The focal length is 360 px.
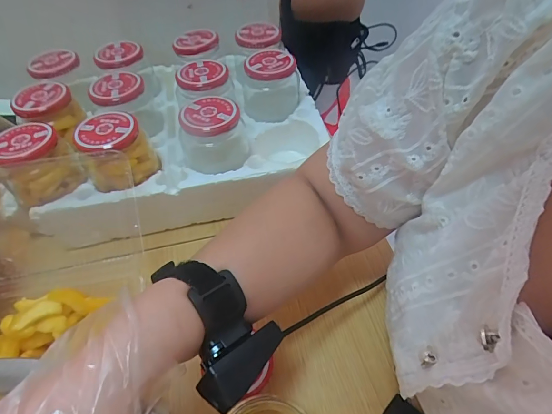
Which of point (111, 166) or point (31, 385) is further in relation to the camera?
point (111, 166)

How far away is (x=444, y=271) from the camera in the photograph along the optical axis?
0.794ft

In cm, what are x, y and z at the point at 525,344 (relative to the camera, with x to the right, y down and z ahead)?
(12.8, 7.1, 18.2)

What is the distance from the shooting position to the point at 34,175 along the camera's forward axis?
0.400 metres

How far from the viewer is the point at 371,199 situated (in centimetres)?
28.4

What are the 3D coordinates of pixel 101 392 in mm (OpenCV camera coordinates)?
(-93, 99, 190)

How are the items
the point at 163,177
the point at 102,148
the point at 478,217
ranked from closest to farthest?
the point at 478,217
the point at 102,148
the point at 163,177

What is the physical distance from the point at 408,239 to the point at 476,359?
10.7cm

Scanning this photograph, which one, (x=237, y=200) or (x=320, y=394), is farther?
(x=237, y=200)

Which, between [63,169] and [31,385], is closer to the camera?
[31,385]

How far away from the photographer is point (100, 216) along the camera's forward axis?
0.435 m

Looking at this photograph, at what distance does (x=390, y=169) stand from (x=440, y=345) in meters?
0.128

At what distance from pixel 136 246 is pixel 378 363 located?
0.320 m

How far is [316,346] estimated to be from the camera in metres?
0.376

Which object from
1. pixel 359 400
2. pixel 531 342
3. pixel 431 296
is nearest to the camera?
pixel 531 342

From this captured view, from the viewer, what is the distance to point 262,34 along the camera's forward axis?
0.562 m

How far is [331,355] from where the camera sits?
0.367 meters

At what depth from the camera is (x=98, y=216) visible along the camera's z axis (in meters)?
0.435

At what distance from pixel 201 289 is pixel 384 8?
1074 mm

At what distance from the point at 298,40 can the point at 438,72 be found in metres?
0.627

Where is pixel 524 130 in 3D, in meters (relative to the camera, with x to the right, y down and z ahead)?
(0.135, -0.042, 0.194)

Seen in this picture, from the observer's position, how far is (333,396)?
1.136 ft

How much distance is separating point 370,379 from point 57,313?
0.313m
